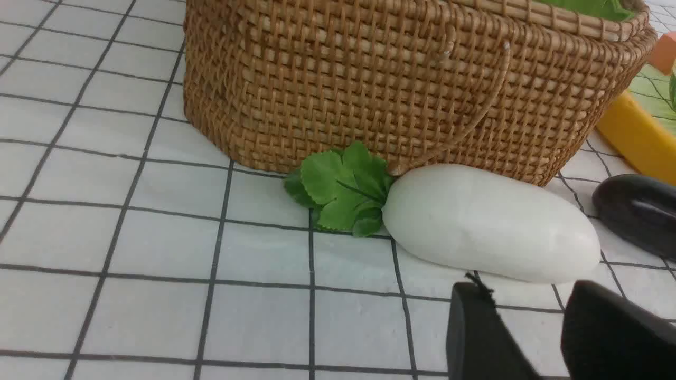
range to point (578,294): 10.9 centimetres
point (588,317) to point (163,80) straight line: 30.4 centimetres
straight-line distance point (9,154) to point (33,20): 14.3 centimetres
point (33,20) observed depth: 34.1 centimetres
